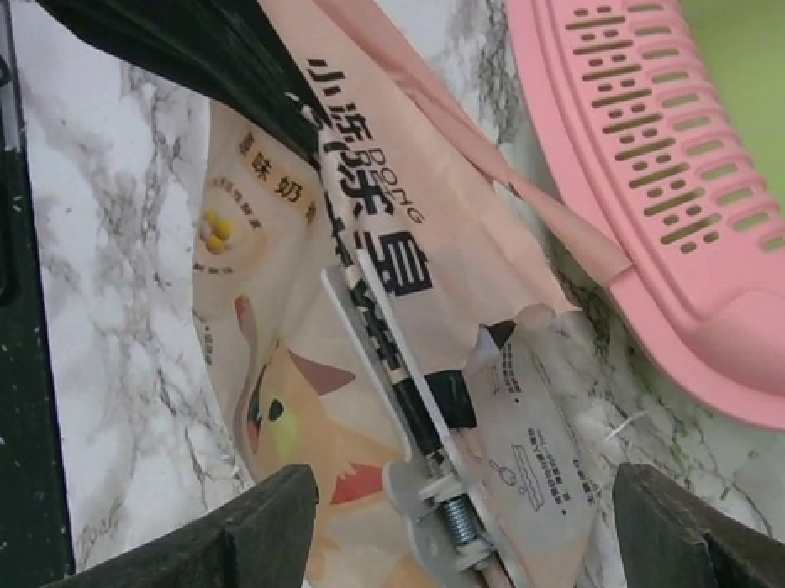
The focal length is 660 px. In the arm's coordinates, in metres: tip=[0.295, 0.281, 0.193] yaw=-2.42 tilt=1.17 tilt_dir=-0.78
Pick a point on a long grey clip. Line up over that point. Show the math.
Long grey clip: pixel (449, 509)
Spot straight below the gripper: (478, 489)
Offset right in the picture ~ -0.007 m
Offset up in the picture ~ -0.005 m
Picture right, in the arm's axes = (cos(yaw), sin(yaw)) = (cos(-2.42), sin(-2.42)) = (-0.751, -0.661)
Picture up, in the arm's axes = (-sin(yaw), cos(yaw)) = (0.661, -0.751)
Move = offset right * picture right + offset up * picture up = -0.007 * (-0.751, -0.661) + (-0.005) * (0.661, -0.751) = (0.002, 0.008) m
Target = tip + move = (0.295, 0.281) + (0.002, 0.008) = (0.297, 0.289) m
Distance to move = sqrt(0.002**2 + 0.008**2) = 0.008 m
Lined up already (within 0.02 m)? 0.008 < 0.02, so yes
